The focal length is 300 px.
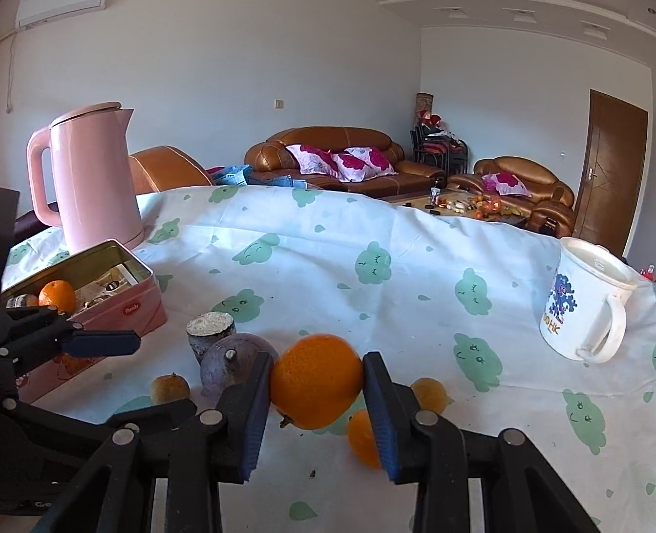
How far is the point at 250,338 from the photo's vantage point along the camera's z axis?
0.563 ft

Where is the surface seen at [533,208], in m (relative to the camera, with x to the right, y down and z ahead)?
(2.092, -0.612, 2.493)

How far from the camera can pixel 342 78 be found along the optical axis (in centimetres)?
299.3

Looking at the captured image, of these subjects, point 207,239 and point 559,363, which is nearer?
point 559,363

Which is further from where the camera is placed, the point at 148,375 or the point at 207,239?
the point at 207,239

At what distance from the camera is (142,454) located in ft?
0.189

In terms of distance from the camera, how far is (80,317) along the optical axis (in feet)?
0.559

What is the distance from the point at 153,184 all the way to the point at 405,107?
12.636 feet

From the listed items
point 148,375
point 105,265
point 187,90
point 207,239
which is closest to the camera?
point 148,375

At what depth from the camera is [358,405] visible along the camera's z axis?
0.181 metres

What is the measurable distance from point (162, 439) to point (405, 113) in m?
4.616

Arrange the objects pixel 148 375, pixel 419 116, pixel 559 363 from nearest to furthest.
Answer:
pixel 148 375 → pixel 559 363 → pixel 419 116

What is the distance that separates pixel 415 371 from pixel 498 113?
4337mm

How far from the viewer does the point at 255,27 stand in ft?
6.958

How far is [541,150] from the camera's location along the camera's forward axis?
2937 mm

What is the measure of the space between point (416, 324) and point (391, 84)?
4.215 meters

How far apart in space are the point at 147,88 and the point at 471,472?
107.13 inches

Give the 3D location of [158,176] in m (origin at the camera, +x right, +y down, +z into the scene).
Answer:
(-0.766, -0.423, 1.164)

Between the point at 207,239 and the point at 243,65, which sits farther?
the point at 243,65

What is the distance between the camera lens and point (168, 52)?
174.6 centimetres

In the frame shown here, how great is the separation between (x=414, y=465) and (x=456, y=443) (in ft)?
0.041

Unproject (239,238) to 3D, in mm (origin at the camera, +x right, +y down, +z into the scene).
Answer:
(-118, -38, 389)

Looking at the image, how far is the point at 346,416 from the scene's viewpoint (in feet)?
0.564
